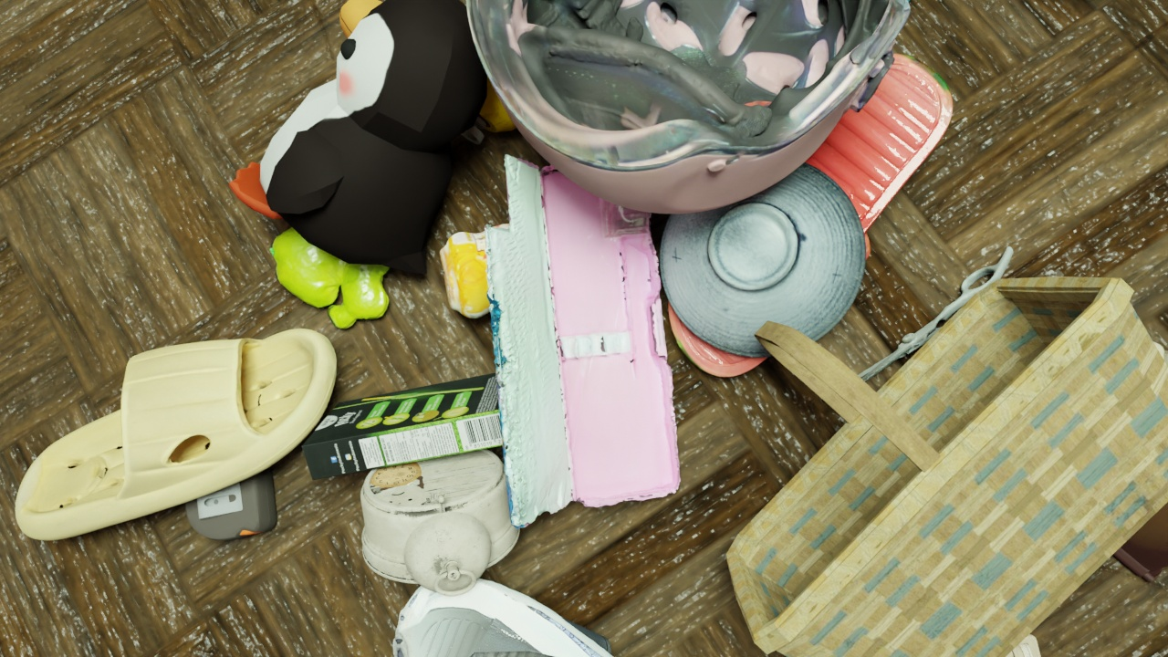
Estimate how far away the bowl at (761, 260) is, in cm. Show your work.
Opposite edges: (667, 300), (861, 225)
True size parallel to the image plane ~ 13.4 cm
Apparent size = sqrt((861 - 667)**2 + (300 - 225)**2) = 208 px
Focal length ~ 840 px
Distance = focal length * true size / apparent size = 840 * 13.4 / 208 = 54.1 cm
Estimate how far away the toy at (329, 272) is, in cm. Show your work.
Opposite edges: (272, 254), (389, 301)
True size parallel to the image plane ~ 9.6 cm
Apparent size = sqrt((389 - 272)**2 + (301 - 254)**2) = 126 px
Distance = focal length * true size / apparent size = 840 * 9.6 / 126 = 64.0 cm
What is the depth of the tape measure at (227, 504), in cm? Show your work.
Opposite edges: (191, 525), (275, 491)
True size parallel to the image plane ~ 6.6 cm
Apparent size = sqrt((275 - 191)**2 + (525 - 491)**2) = 91 px
Distance = focal length * true size / apparent size = 840 * 6.6 / 91 = 60.9 cm
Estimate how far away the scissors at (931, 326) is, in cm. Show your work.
Opposite edges: (863, 381), (1013, 252)
True size parallel to the image plane ~ 13.8 cm
Apparent size = sqrt((1013 - 863)**2 + (381 - 252)**2) = 198 px
Distance = focal length * true size / apparent size = 840 * 13.8 / 198 = 58.5 cm
